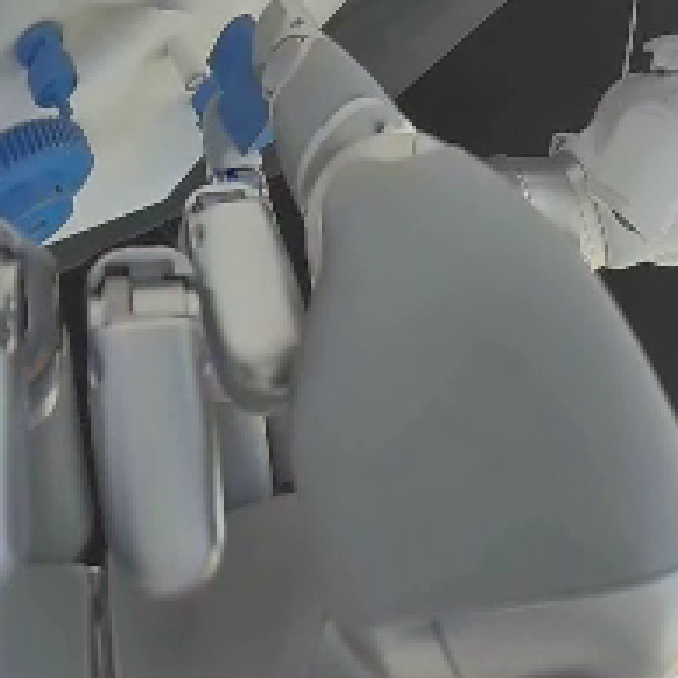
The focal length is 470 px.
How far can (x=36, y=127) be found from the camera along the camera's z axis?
0.437 feet

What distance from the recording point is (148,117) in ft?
0.633

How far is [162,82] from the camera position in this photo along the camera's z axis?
0.569 feet

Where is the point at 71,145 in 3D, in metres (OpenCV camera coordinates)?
(-0.097, -0.052, 0.146)

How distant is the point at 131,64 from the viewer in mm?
147

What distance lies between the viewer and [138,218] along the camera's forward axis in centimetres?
31.6

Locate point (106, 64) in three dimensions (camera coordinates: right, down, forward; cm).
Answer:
(-8.1, -7.1, 13.6)

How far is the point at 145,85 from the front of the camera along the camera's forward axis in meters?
0.167

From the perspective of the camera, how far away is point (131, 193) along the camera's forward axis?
10.41 inches

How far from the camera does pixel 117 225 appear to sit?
300 millimetres

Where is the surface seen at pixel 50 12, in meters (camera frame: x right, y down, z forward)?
(-0.078, -0.065, 0.098)

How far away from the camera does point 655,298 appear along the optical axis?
3.043ft
